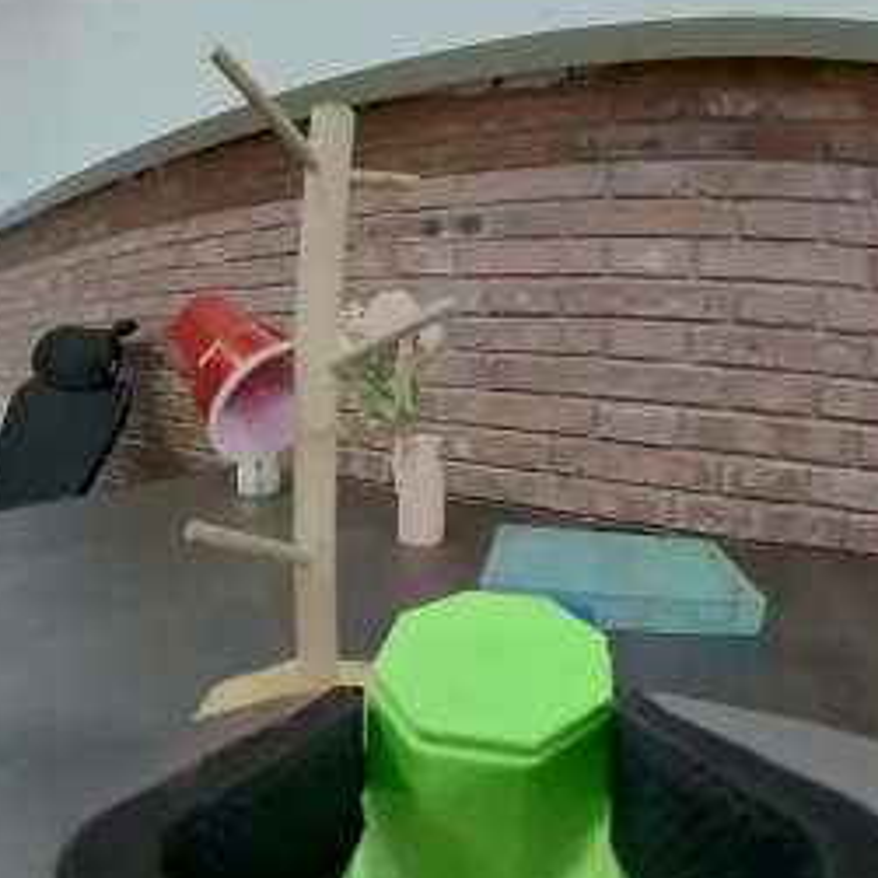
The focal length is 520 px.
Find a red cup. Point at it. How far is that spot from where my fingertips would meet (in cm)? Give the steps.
Where the fingertips would meet: at (446, 680), depth ≈ 10.7 cm
Red cup: at (239, 372), depth ≈ 23.1 cm
Forward = object depth − fingertip depth = 23.1 − 10.7 = 12.4 cm
Right of the fingertips ≈ -10.4 cm
Down from the fingertips ≈ -8.1 cm
Total distance = √(forward² + right² + down²) = √(12.4² + (-10.4)² + (-8.1)²) = 18.1 cm
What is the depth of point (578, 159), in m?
0.731
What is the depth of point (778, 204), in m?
0.628
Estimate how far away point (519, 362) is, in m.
0.796
